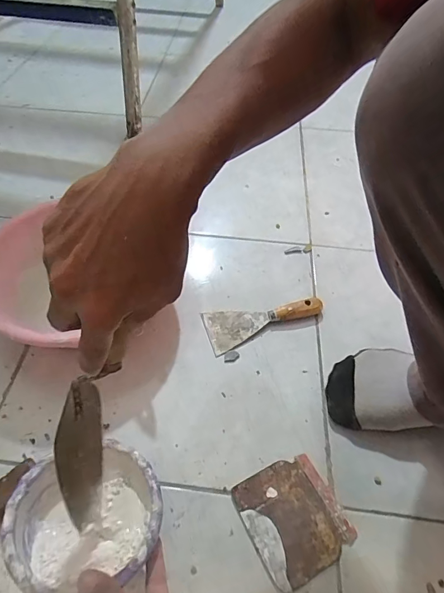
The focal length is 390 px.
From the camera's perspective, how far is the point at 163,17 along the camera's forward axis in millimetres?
1461

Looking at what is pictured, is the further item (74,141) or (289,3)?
(74,141)

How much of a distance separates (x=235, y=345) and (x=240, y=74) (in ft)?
1.227

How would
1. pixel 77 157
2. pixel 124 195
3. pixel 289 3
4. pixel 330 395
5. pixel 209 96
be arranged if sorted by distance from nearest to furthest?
pixel 124 195 < pixel 209 96 < pixel 289 3 < pixel 330 395 < pixel 77 157

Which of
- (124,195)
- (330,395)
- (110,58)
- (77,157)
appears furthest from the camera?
(110,58)

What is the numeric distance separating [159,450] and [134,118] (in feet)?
2.221

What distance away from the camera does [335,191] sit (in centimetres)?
80.4

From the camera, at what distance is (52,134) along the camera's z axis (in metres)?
0.831

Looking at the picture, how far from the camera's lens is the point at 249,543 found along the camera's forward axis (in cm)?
41.8

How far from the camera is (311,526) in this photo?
17.01 inches

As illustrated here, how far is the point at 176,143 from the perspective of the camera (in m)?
0.226

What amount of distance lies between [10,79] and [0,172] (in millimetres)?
421

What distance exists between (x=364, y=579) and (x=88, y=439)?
305 mm

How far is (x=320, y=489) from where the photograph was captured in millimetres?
454

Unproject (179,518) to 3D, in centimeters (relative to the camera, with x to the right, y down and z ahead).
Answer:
(-4.6, 23.3, 42.7)

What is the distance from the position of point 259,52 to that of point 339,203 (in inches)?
22.29

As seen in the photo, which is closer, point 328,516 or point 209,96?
point 209,96

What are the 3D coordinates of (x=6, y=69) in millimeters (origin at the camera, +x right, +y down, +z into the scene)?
(-600, -634, 1032)

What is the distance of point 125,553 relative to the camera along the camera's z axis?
0.351 meters

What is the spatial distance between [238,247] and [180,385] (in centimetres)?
27.5

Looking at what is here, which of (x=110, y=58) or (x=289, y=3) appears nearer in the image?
(x=289, y=3)

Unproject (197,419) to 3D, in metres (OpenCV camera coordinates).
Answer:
(-0.030, 0.150, 0.491)

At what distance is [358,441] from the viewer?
49.0cm
